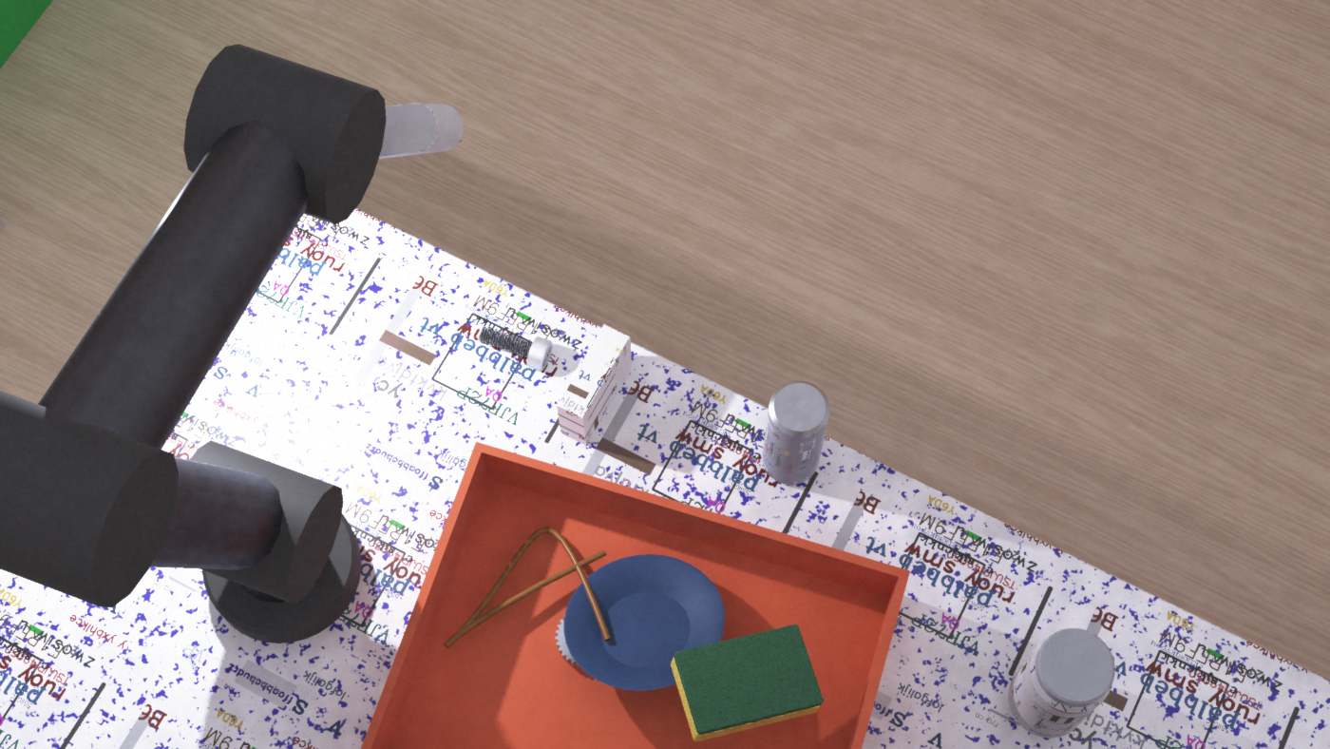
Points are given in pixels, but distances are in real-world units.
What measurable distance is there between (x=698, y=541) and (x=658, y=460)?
88 mm

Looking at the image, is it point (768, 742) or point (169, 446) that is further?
point (169, 446)

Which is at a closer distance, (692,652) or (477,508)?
(692,652)

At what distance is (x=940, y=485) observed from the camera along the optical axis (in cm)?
253.3

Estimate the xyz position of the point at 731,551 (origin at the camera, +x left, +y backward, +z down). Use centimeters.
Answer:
(-6.0, -169.6, 16.2)

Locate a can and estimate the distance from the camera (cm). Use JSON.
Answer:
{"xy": [795, 432], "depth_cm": 160.1}

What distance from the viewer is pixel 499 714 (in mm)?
1639

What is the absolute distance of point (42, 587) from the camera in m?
1.686

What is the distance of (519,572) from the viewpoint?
1688 mm

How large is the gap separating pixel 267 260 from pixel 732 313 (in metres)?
1.370

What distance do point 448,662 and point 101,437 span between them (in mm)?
573

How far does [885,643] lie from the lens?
1590mm

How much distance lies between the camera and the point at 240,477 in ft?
4.750

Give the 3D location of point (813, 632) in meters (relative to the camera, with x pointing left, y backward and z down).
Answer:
(-0.133, -1.667, 0.231)

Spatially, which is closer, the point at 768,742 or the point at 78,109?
the point at 768,742

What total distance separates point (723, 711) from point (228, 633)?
459mm

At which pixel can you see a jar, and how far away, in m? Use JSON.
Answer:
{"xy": [1061, 682], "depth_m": 1.519}

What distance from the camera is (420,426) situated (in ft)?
5.726

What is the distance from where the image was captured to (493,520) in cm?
170.7
